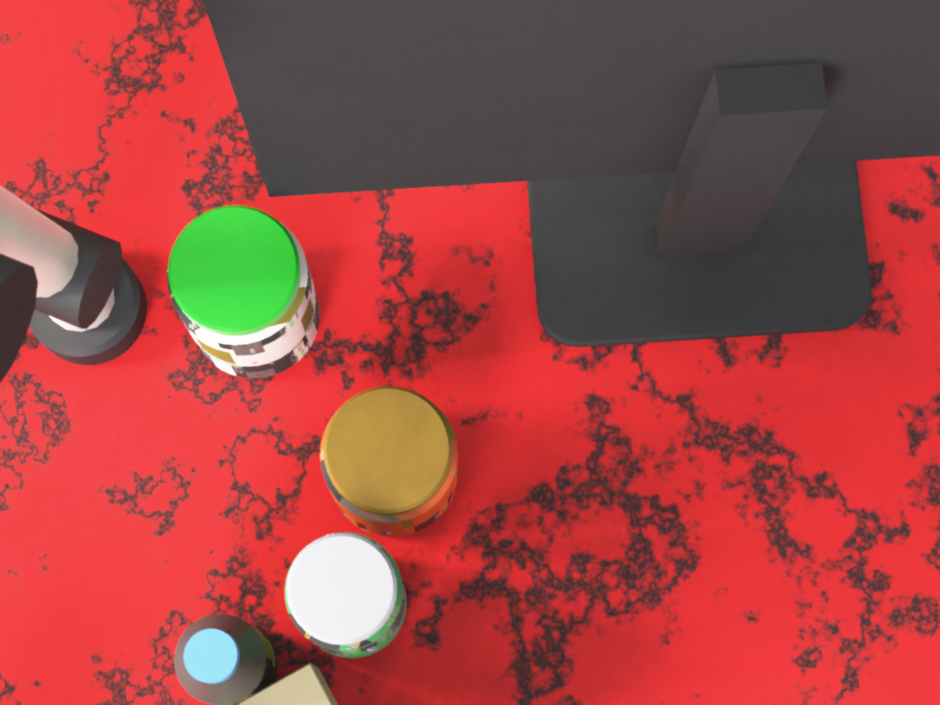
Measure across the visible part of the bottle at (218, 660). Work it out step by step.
Actual span ≈ 5.6 cm
Edge pixels: (179, 682), (264, 635)
Apparent span = sqrt((264 - 179)^2 + (682 - 635)^2) = 97 px
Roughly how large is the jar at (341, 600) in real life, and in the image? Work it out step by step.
Actual span ≈ 6.7 cm
Edge pixels: (305, 636), (389, 553)
Apparent span = sqrt((389 - 305)^2 + (636 - 553)^2) = 118 px
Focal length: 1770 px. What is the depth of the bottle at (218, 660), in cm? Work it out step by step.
Distance from the camera = focal length * actual span / apparent span = 1770 * 5.6 / 97 = 102.2 cm
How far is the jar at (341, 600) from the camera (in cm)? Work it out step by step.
Distance from the camera = focal length * actual span / apparent span = 1770 * 6.7 / 118 = 100.5 cm
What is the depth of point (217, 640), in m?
1.00
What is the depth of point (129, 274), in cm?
113.3
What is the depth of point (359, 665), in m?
1.11
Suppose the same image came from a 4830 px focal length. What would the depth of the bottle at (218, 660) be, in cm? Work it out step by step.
Distance from the camera = focal length * actual span / apparent span = 4830 * 5.6 / 97 = 278.8 cm
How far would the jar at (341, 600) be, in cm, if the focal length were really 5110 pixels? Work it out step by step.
Distance from the camera = focal length * actual span / apparent span = 5110 * 6.7 / 118 = 290.1 cm
